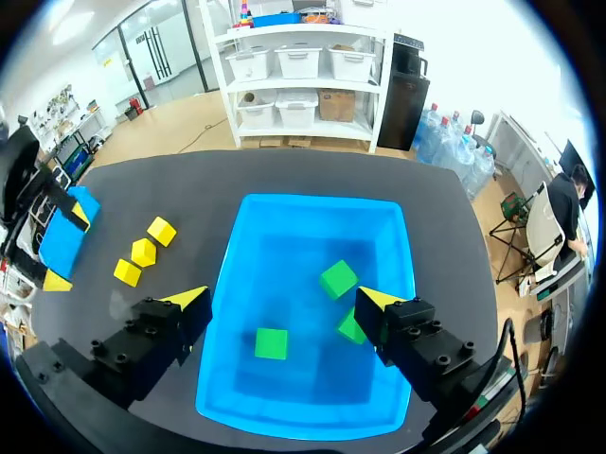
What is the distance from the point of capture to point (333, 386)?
6.06 inches

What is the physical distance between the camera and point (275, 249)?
24.9cm

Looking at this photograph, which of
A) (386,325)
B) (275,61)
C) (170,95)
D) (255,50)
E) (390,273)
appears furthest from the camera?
(170,95)

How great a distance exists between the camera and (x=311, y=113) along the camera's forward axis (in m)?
1.271

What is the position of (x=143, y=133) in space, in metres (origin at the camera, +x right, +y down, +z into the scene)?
(-2.130, -1.258, 2.106)

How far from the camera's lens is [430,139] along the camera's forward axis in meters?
1.111

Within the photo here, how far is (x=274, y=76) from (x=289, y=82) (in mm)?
172

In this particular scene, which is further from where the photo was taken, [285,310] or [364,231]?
[364,231]

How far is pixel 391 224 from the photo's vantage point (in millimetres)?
197

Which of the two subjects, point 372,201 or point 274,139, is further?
point 274,139

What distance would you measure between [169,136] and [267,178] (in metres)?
2.266

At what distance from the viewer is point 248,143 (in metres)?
1.563

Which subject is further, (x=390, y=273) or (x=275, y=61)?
(x=275, y=61)

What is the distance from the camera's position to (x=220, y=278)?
0.167m

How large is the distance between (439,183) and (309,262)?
0.296 metres

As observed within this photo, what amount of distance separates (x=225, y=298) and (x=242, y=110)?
1465mm

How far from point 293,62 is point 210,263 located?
4.232 ft

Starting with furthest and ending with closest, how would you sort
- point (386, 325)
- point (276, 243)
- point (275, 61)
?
point (275, 61)
point (276, 243)
point (386, 325)

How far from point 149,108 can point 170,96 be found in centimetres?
65.3

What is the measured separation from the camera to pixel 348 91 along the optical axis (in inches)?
46.93

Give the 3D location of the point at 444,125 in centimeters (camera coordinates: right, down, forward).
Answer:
(111.6, -69.6, 101.0)

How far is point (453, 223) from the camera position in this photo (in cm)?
25.4

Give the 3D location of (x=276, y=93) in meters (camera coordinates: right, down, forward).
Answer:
(-0.117, -0.996, 1.331)
